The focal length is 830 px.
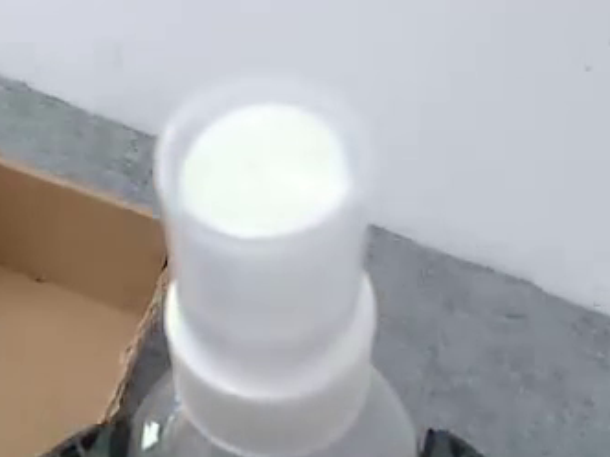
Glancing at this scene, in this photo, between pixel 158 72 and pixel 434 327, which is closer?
pixel 434 327

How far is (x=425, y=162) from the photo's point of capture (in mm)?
499

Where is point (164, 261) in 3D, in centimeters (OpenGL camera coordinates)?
(-6.1, -1.4, -35.3)

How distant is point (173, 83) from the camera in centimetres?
50.4

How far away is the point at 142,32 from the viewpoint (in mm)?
491

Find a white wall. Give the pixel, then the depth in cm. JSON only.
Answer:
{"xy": [451, 2], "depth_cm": 45.3}

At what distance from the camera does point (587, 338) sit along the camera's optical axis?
1.621 feet

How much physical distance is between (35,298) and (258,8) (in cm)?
21.4

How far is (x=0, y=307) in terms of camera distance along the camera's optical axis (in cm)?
34.4

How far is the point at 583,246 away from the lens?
50.6cm

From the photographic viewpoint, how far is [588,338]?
1.624ft

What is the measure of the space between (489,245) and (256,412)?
43.8 centimetres

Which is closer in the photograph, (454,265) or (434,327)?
(434,327)

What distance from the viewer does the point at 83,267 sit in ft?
1.18

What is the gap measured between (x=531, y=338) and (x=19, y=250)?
0.28m

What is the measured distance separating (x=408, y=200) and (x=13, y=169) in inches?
9.93

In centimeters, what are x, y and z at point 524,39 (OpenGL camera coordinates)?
(11.4, 9.9, -45.6)
